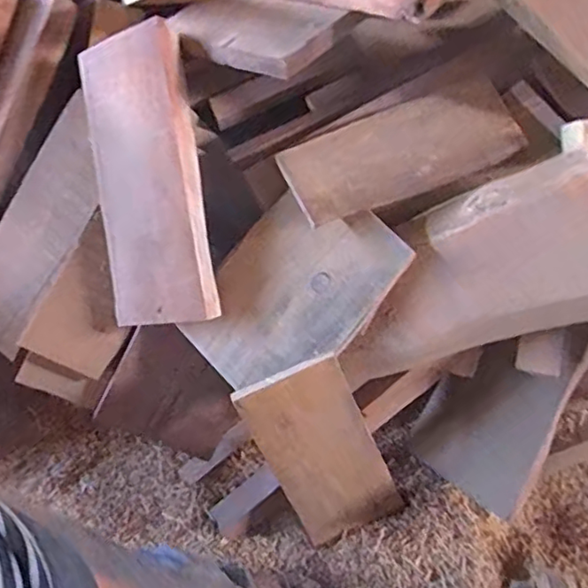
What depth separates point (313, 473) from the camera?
96.6cm

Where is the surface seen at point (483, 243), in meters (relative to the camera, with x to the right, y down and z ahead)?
(0.274, -0.074, 0.845)

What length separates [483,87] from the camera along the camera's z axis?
923 mm

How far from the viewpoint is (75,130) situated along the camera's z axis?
954 millimetres

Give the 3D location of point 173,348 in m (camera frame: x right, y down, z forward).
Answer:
(-0.209, 0.094, 1.009)

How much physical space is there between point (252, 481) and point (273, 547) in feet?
0.404

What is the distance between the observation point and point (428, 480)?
1.004m

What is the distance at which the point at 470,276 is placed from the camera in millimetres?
850

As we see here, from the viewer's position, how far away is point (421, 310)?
2.878 feet

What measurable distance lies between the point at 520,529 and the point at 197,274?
69.8cm

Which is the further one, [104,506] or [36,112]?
[104,506]

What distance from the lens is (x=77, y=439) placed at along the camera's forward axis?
1.220 metres

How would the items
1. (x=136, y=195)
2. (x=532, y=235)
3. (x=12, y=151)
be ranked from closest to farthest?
1. (x=532, y=235)
2. (x=136, y=195)
3. (x=12, y=151)

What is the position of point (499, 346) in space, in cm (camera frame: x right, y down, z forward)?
(35.1, 9.0, 99.7)

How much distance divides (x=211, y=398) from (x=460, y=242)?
51.1 cm

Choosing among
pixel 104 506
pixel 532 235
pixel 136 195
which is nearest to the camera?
pixel 532 235

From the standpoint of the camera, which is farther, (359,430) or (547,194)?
(359,430)

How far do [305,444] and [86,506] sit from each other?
50.9 cm

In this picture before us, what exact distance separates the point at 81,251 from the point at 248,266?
281mm

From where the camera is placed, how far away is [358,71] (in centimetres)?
108.0

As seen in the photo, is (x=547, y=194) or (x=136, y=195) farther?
(x=136, y=195)

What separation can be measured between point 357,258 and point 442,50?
1.380 feet

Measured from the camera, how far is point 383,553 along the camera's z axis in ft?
3.209
